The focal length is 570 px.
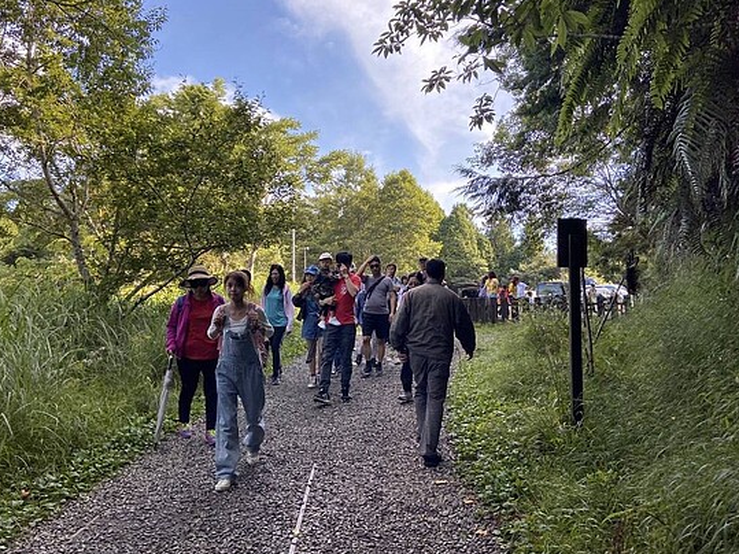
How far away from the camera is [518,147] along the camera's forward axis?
32.9 ft

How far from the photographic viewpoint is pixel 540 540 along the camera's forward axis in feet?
10.2

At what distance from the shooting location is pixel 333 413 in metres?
6.68

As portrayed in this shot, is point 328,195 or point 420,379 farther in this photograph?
point 328,195

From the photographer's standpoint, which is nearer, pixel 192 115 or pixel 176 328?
pixel 176 328

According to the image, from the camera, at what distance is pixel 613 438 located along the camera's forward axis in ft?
13.5

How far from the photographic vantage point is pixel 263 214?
994 cm

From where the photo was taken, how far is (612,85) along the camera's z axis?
10.8 ft

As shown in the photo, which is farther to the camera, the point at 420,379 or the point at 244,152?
the point at 244,152

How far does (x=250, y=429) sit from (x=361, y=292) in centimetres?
497

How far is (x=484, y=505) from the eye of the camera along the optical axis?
3.88 metres

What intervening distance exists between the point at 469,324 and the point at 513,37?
11.1ft

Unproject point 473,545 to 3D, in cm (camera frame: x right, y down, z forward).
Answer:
(60, 155, 334)

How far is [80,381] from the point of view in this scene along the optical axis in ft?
20.1

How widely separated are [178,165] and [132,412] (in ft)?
14.0

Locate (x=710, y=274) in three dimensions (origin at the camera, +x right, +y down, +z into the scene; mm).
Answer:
(3024, -19, 5089)

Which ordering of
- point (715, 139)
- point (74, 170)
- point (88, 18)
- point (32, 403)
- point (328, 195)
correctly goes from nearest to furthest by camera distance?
1. point (715, 139)
2. point (32, 403)
3. point (88, 18)
4. point (74, 170)
5. point (328, 195)

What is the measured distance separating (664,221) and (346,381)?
14.6ft

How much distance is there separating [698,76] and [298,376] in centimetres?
772

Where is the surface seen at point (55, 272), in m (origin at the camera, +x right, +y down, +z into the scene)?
(-5.68, -0.09, 10.26)

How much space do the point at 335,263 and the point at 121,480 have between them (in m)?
4.10

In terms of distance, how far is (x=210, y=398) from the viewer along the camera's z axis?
5.60 metres

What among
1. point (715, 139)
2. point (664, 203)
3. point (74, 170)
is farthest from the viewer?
point (74, 170)
